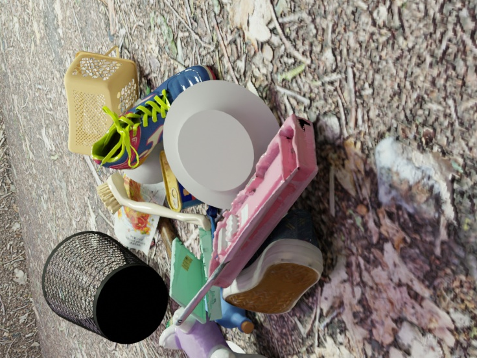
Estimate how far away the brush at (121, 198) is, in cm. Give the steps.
Edge pixels: (106, 181), (208, 230)
Real span parallel to the image plane ~ 19.4 cm
Span in the image = sqrt((208 - 106)**2 + (230 - 181)**2) = 113 px
Focal length ~ 590 px
Distance = focal length * real span / span in the image = 590 * 19.4 / 113 = 101.3 cm
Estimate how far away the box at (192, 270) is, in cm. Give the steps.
Edge pixels: (200, 228), (215, 320)
Real span parallel to the image plane ~ 14.0 cm
Span in the image = sqrt((215 - 200)**2 + (320 - 228)**2) = 93 px
Distance = focal length * real span / span in the image = 590 * 14.0 / 93 = 88.8 cm
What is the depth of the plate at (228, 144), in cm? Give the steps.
Edge pixels: (247, 88), (185, 188)
Real span parallel to the image plane ~ 15.0 cm
Span in the image = sqrt((247 - 185)**2 + (188 - 88)**2) = 118 px
Distance = focal length * real span / span in the image = 590 * 15.0 / 118 = 75.0 cm
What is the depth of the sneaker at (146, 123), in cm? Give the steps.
Edge pixels: (195, 65), (106, 167)
Real span parallel to the image plane ~ 20.3 cm
Span in the image = sqrt((195 - 106)**2 + (167 - 65)**2) = 135 px
Distance = focal length * real span / span in the image = 590 * 20.3 / 135 = 88.7 cm
